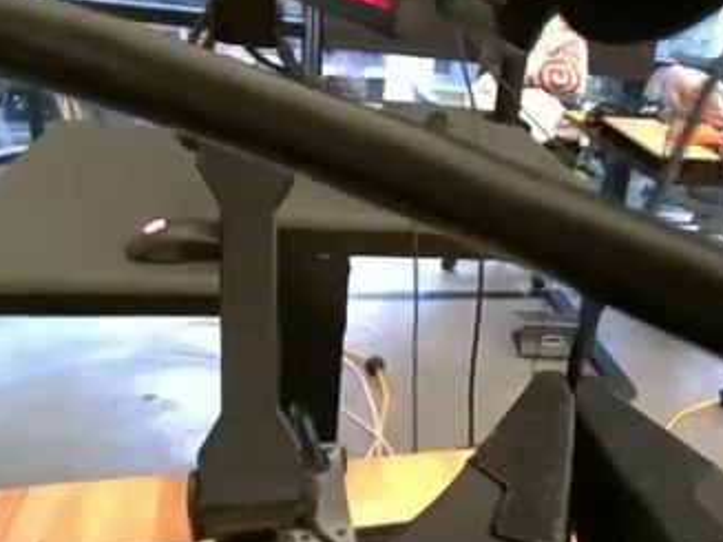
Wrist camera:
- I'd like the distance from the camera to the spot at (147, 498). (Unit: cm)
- 69.9 cm.
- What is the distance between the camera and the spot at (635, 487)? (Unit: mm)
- 66 mm.
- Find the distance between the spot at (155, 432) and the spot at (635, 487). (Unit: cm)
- 205.0 cm.
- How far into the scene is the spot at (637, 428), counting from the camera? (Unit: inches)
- 3.1 in.
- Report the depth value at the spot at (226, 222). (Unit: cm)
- 52.6 cm.
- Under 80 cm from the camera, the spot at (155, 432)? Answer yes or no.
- No.
